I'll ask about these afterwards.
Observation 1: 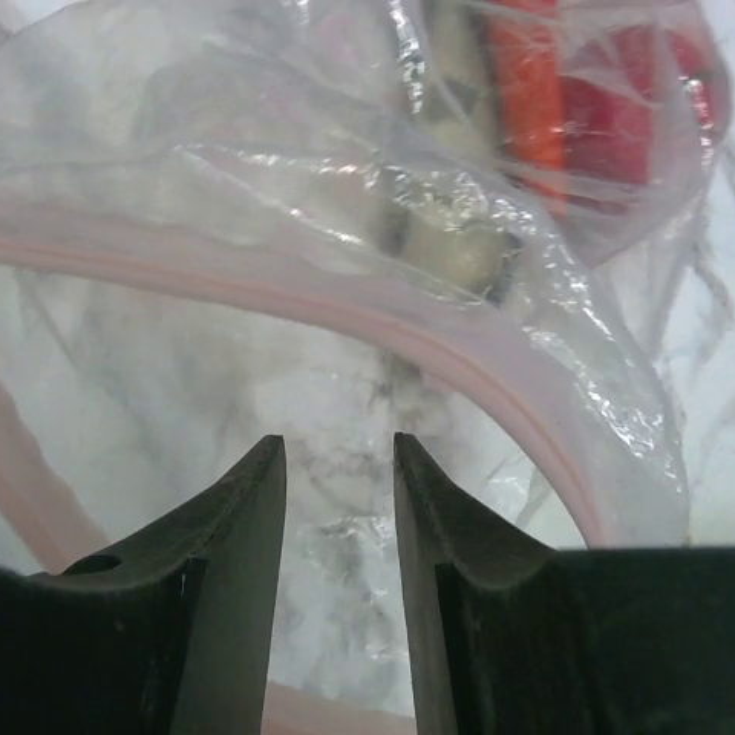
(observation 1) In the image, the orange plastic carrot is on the right.
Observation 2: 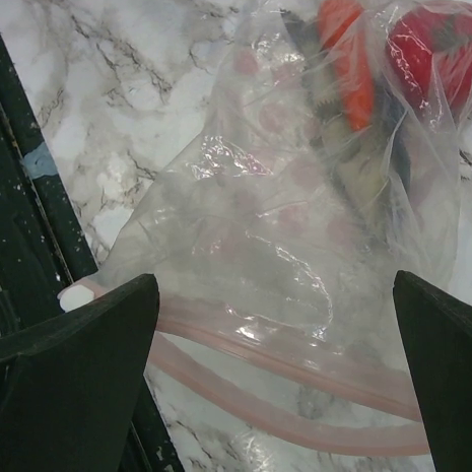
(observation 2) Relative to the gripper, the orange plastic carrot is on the right.
